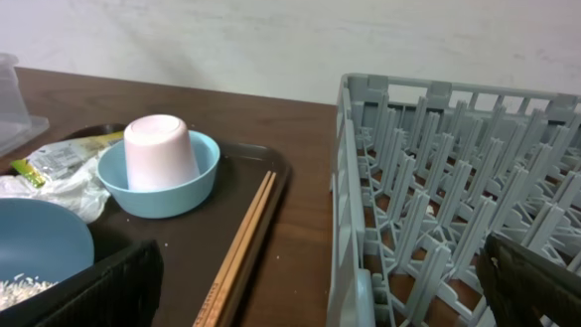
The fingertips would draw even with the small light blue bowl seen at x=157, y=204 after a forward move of 18 centimetres.
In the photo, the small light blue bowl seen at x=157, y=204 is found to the left of the gripper.
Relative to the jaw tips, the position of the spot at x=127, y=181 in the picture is higher.
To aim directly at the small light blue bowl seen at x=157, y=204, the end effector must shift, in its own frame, down.
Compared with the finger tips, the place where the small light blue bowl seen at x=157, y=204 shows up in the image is higher.
